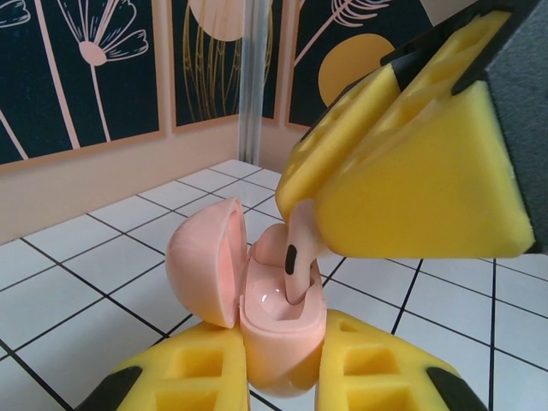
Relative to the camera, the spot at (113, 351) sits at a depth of 13.0 in.
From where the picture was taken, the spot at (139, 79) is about 22.7 in away.
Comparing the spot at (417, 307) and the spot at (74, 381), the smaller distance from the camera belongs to the spot at (74, 381).
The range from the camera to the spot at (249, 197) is 26.6 in.
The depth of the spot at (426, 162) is 2.5 in.
